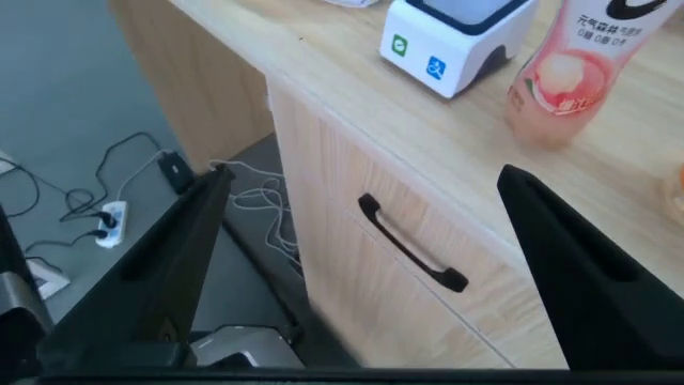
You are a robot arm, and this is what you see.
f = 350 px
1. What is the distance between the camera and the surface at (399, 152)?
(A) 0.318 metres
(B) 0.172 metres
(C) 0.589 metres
A
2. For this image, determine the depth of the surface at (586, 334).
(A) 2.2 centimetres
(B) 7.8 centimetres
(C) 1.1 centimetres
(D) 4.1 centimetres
B
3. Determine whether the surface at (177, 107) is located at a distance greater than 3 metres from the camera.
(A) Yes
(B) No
B
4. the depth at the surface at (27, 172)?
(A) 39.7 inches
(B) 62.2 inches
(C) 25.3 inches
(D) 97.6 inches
B
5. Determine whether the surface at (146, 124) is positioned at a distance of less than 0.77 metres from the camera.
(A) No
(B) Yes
A
